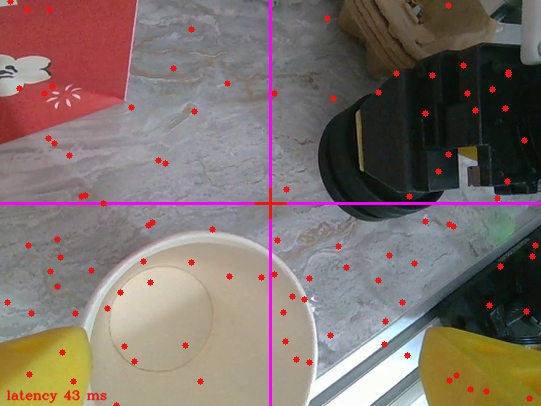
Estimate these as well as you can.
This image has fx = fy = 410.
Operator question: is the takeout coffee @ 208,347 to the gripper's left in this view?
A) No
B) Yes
B
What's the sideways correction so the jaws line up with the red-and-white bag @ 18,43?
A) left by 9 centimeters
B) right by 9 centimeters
A
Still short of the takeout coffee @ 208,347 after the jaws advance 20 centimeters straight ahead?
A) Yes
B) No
B
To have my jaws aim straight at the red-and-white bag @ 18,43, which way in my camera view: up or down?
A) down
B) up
B
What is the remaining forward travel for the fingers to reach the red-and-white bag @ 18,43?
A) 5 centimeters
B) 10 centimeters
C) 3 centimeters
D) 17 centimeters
B
